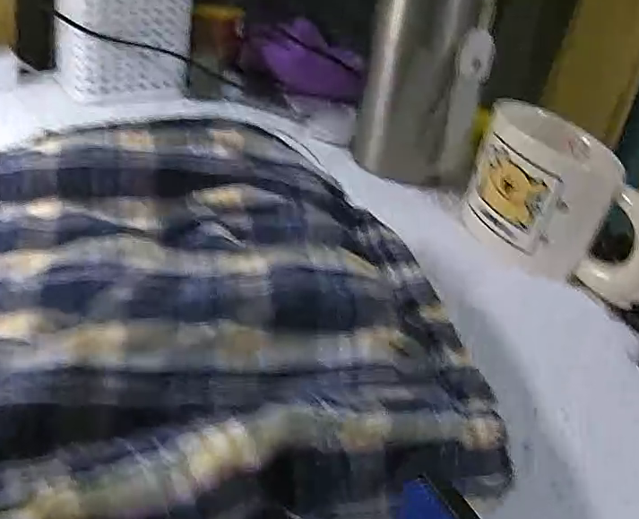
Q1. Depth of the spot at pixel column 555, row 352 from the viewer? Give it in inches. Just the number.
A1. 10.9

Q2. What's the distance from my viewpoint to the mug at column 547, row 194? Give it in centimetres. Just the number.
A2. 31.3

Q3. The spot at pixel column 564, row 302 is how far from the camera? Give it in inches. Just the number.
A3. 12.6

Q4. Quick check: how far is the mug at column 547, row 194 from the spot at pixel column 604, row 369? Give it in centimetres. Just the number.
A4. 10.4

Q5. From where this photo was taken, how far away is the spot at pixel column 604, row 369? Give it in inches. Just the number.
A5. 10.9

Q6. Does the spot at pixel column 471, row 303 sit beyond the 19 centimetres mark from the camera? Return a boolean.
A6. True

